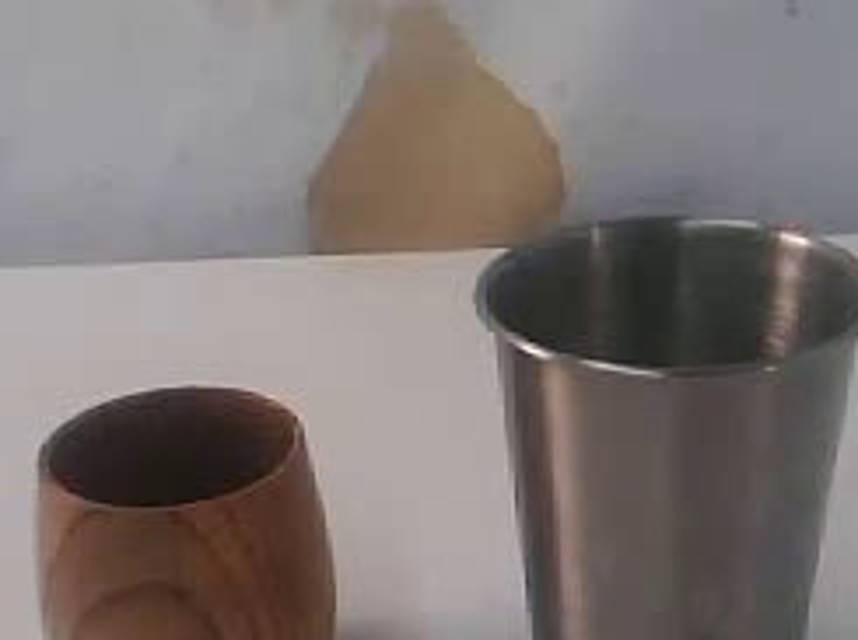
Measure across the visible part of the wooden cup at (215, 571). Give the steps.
Actual size ≈ 6.7 cm
Edge pixels: (40, 571), (330, 571)
Size in the image = 330 - 40 = 290 px
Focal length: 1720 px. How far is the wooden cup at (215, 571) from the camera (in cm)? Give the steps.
Distance = focal length * actual size / size in the image = 1720 * 6.7 / 290 = 39.7 cm
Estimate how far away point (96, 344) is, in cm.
64.6
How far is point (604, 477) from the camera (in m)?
0.356
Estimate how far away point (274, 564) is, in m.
0.390
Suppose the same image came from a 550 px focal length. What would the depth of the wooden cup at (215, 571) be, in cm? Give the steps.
Distance = focal length * actual size / size in the image = 550 * 6.7 / 290 = 12.7 cm
